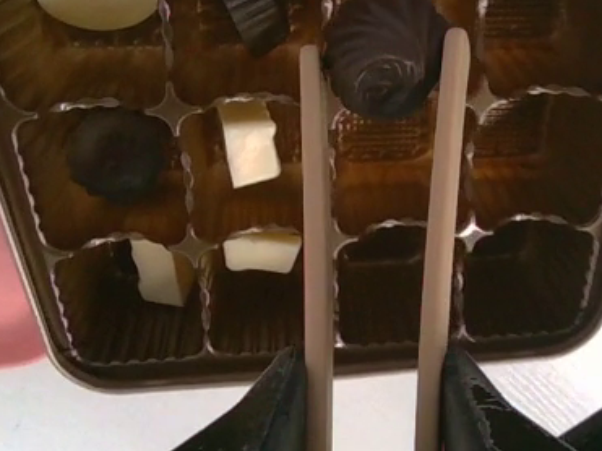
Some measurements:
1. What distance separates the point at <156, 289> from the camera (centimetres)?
25.3 centimetres.
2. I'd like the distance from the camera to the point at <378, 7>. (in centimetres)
12.4 centimetres.
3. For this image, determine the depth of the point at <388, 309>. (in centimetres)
24.4 centimetres.
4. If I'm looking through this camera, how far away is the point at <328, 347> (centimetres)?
13.3 centimetres.
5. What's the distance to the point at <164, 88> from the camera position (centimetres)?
20.2 centimetres.
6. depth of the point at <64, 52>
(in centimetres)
22.7 centimetres.
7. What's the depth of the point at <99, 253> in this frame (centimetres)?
25.2 centimetres.
